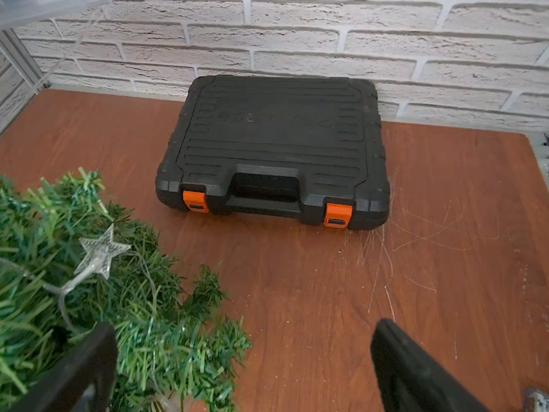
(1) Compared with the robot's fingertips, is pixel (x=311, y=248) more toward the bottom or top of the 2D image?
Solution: top
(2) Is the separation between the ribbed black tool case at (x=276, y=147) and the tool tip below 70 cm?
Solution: yes
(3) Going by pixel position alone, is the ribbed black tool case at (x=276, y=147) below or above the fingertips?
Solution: above
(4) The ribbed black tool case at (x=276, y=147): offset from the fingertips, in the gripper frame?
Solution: 4.5 cm right; 9.1 cm down; 38.1 cm forward
